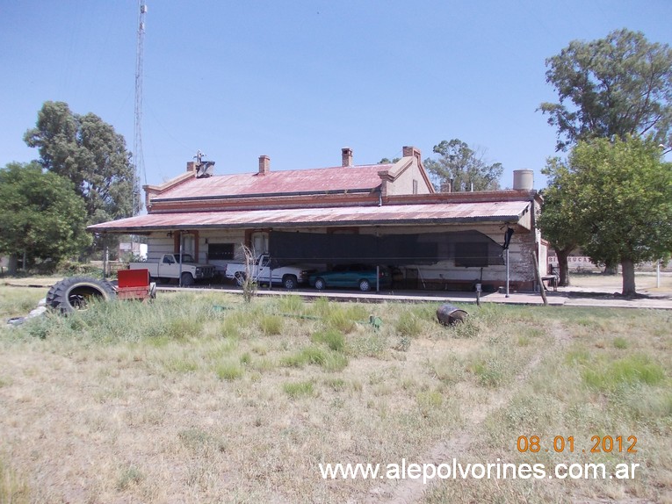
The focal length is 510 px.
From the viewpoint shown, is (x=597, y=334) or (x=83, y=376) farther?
(x=597, y=334)

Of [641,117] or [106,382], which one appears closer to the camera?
[106,382]

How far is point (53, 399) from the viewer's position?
631cm

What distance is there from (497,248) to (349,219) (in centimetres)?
637

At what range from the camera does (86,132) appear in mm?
51511

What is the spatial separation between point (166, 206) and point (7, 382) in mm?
26962

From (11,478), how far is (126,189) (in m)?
54.6

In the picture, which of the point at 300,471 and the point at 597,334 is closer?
the point at 300,471

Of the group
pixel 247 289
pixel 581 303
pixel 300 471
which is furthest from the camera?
pixel 581 303

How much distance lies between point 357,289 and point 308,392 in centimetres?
1710

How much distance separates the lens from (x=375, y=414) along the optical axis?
19.2ft

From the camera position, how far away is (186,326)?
10.7m

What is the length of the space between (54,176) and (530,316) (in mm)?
37727

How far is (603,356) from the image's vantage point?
8316 mm

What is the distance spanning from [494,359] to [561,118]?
40.4 meters

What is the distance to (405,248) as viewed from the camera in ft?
70.9

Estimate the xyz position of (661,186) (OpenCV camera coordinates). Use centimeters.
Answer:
(1236, -249, 1921)

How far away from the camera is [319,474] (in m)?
4.39

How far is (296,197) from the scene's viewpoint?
93.0 feet

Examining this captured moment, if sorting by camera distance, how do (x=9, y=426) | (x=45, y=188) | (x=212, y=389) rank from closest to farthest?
(x=9, y=426) → (x=212, y=389) → (x=45, y=188)

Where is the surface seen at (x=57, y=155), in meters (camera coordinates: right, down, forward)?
(-27.40, -9.47, 49.70)

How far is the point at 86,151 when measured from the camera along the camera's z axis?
50.7 metres

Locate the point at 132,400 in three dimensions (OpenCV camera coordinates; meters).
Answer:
(-2.56, 1.87, 6.34)
